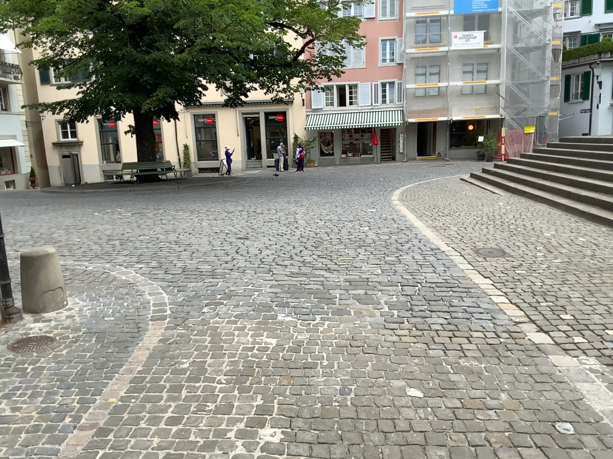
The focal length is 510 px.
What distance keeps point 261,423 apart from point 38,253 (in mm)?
2423

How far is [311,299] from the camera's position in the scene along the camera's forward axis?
4375 millimetres

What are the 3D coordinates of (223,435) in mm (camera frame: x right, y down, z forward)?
(-368, 961, 2377)

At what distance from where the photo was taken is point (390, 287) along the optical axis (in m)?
4.73

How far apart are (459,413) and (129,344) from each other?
2.12 metres

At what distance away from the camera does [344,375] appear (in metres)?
2.98

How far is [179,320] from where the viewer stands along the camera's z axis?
3.82m

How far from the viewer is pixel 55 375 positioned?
293 cm

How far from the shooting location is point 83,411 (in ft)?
8.42

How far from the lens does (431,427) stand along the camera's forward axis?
243 cm

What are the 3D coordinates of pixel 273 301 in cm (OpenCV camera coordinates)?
(-24, 60, 429)

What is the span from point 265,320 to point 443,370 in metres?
1.38

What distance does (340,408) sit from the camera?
8.58ft

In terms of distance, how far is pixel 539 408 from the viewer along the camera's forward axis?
8.53 ft

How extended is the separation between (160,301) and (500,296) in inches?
114

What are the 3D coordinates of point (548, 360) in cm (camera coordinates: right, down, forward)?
(153, 81, 315)

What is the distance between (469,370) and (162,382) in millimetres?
1796
